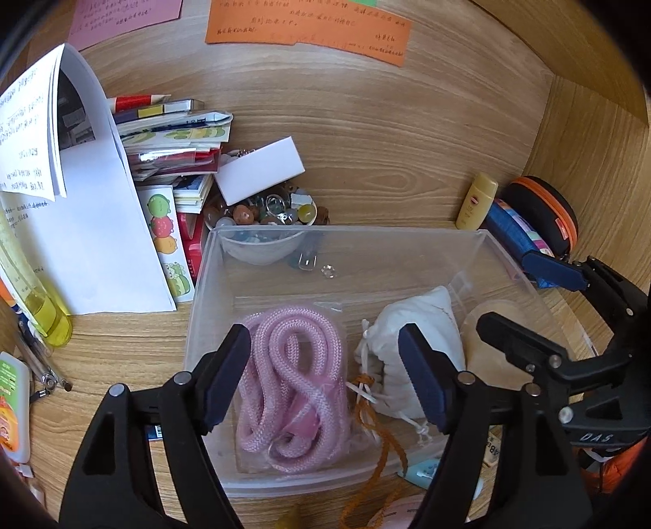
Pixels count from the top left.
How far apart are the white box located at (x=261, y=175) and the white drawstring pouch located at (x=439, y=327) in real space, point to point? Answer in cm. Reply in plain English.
About 17.6 centimetres.
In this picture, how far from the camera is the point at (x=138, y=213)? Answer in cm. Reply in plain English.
Looks like 12.5 centimetres.
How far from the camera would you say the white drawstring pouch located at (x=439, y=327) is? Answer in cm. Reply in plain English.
Roughly 15.0 centimetres.
